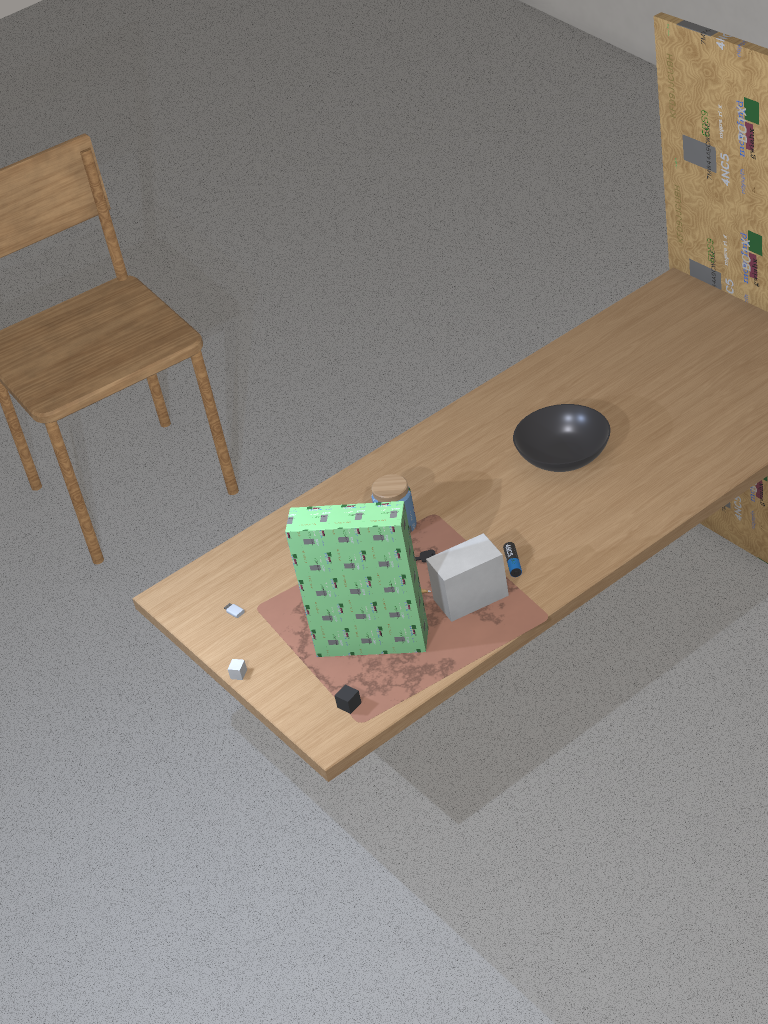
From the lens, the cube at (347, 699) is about 2.84m away.
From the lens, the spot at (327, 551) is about 2.80m away.
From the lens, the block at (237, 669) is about 2.93m away.
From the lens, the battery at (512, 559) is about 3.04m away.
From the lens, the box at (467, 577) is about 2.94m away.
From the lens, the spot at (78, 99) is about 6.31m away.
